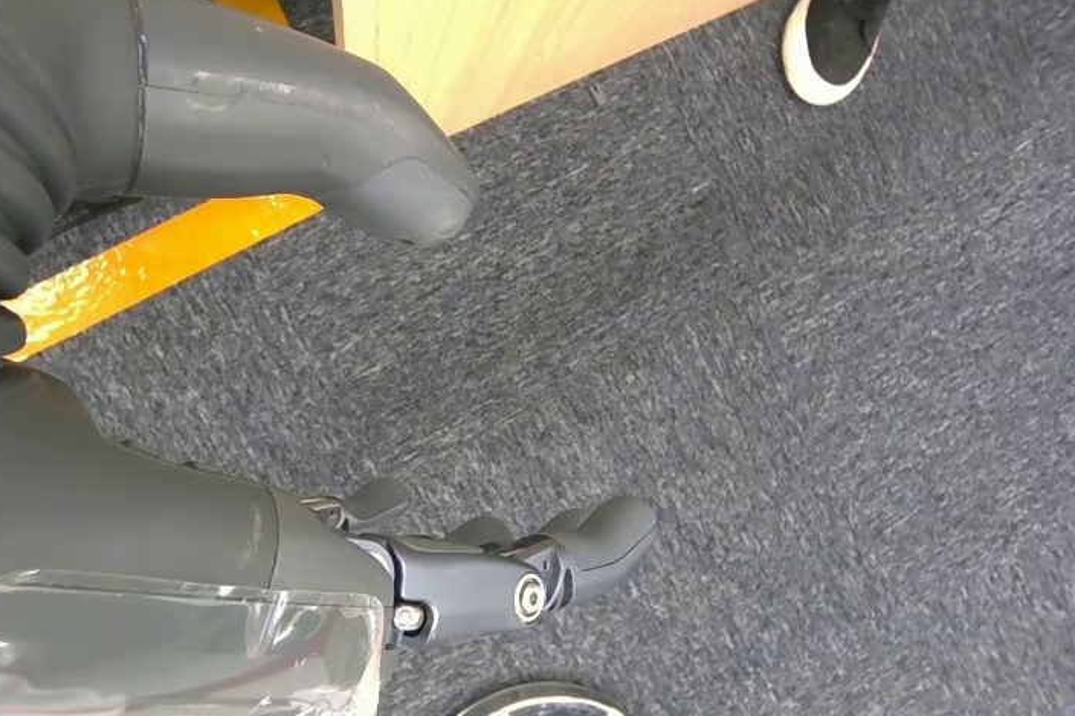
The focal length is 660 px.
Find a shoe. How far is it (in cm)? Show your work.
Pixel: (837, 17)
Endpoints: (787, 21), (874, 50)
Size in pixels = sqrt((874 - 787)^2 + (50 - 21)^2) = 92 px
True size ≈ 10.8 cm
Distance from the camera = focal length * true size / size in pixels = 660 * 10.8 / 92 = 77.5 cm
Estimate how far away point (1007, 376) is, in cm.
87.6
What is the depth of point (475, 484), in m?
0.770
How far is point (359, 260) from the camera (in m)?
0.735
